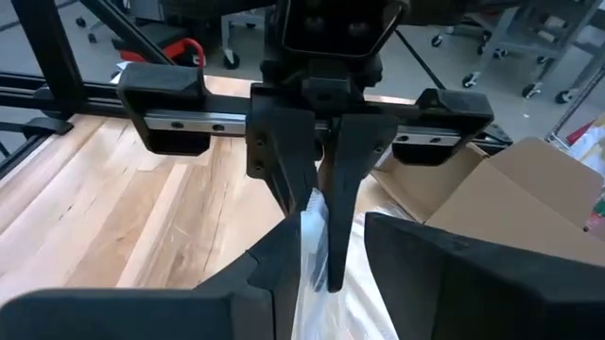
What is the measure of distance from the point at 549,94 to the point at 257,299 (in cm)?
365.4

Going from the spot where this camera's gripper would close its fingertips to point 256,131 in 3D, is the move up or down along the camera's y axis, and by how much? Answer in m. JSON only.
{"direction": "up", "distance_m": 0.037}

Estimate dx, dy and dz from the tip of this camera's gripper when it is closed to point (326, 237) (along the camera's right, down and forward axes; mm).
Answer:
(-1, 10, 23)

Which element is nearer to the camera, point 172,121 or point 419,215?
point 172,121

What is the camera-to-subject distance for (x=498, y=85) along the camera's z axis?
286.4cm

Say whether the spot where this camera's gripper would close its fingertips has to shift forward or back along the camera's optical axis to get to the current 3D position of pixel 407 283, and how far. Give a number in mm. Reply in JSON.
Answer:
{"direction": "back", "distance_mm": 36}

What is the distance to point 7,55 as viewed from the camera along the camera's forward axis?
199.4cm

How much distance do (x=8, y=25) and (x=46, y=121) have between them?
243.5cm

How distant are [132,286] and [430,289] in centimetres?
30.2

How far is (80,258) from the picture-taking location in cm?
29.8

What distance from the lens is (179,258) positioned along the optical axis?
12.31 inches

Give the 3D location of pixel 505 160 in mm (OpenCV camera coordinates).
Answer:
(207, -12, 313)

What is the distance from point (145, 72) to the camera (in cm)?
13.2

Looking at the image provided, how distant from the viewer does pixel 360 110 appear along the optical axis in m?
0.154

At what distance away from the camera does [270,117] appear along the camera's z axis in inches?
5.45

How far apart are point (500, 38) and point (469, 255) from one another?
10.504ft

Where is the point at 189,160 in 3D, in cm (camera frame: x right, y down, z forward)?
(-16.1, -1.6, 42.8)

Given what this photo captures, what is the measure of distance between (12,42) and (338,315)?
301.7cm

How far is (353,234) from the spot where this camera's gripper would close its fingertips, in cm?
26.7

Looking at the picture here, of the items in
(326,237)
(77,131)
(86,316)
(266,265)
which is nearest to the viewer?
(86,316)

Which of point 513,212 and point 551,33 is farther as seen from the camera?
point 551,33

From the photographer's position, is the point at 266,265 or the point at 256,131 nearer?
the point at 266,265

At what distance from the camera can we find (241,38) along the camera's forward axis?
288.0 centimetres

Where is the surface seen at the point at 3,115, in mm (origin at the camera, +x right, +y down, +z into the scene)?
(-441, -82, 444)

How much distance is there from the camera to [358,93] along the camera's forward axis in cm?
16.2

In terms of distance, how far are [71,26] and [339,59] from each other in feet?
10.678

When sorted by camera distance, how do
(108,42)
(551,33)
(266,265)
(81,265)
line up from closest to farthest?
(266,265)
(81,265)
(108,42)
(551,33)
